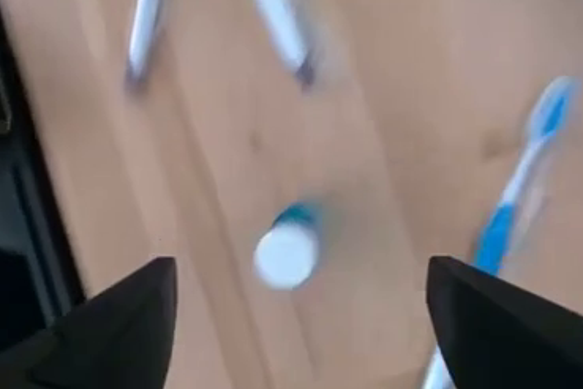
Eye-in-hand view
claw alignment to the blue brush near (549, 114) (centimetres; use signs: + is right and down) = [12.7, -0.5]
remaining end effector advance to the blue brush near (549, 114) (centimetres) = 14.5
fingertips to the small teal bottle near (288, 250) along approach axis (centimetres) = 7.5
